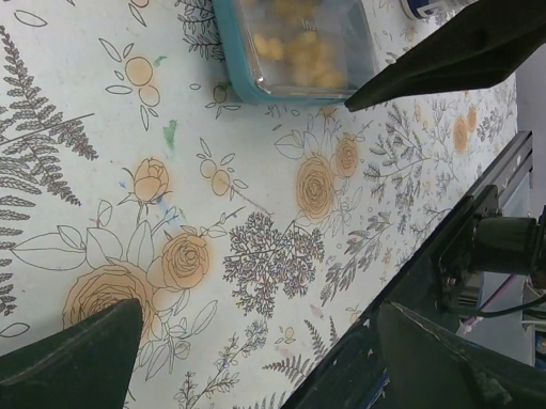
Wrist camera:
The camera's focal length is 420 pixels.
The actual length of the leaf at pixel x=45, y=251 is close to 2.4 centimetres.
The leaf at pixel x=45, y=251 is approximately 1.3 centimetres in width.
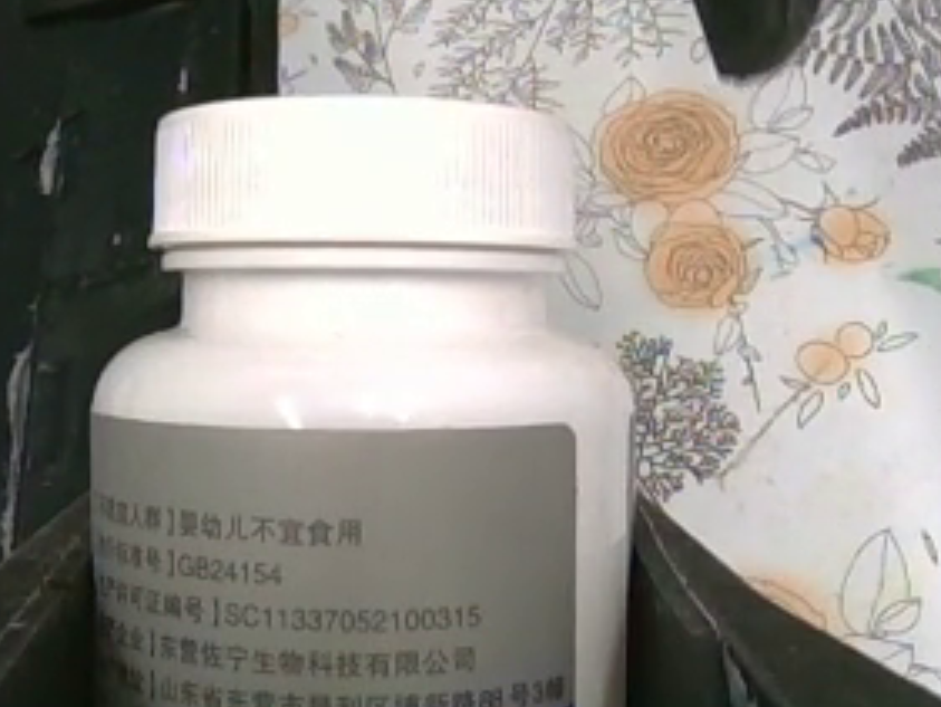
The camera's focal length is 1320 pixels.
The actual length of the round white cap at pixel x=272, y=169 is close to 3.5 centimetres.
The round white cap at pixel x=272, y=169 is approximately 1.2 centimetres in width.
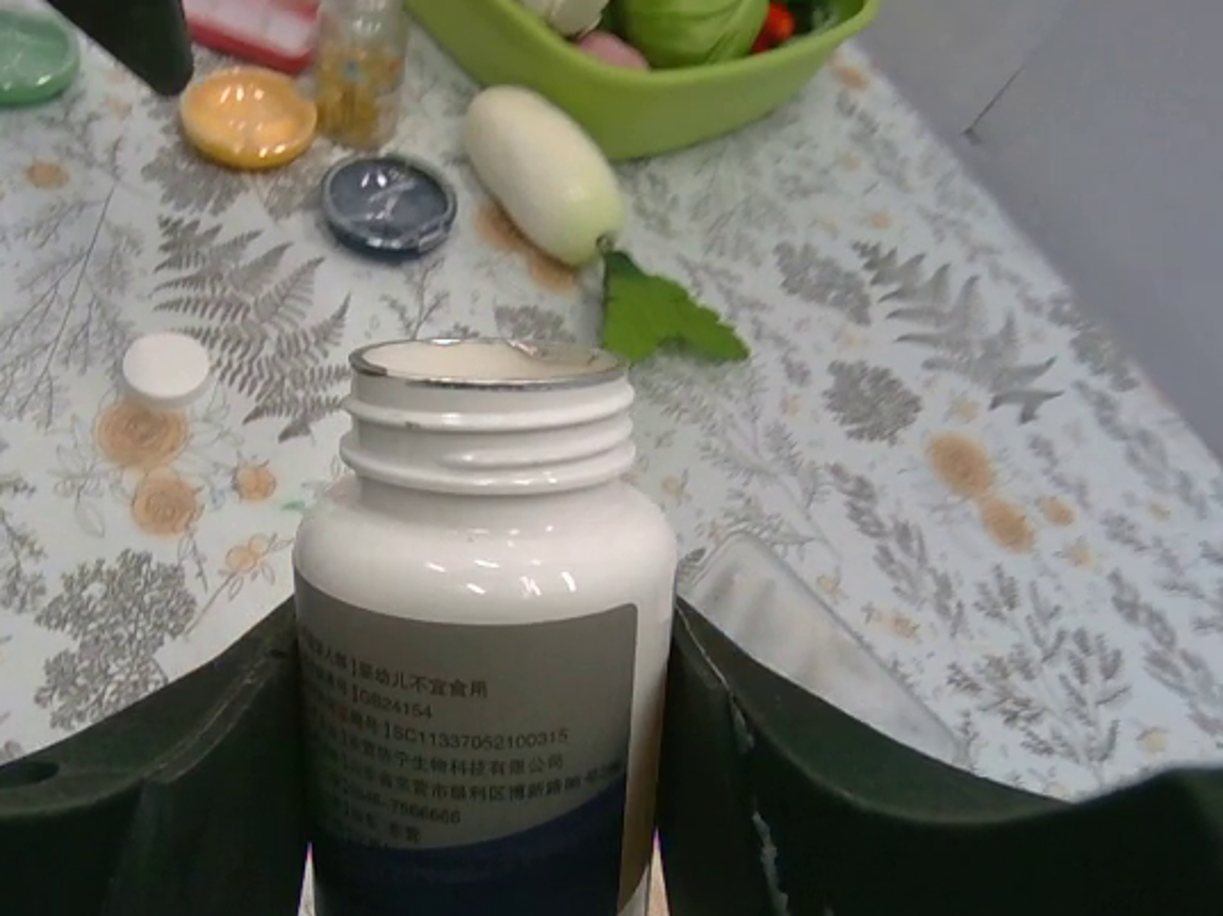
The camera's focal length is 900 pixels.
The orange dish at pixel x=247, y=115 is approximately 7.4 centimetres in width.
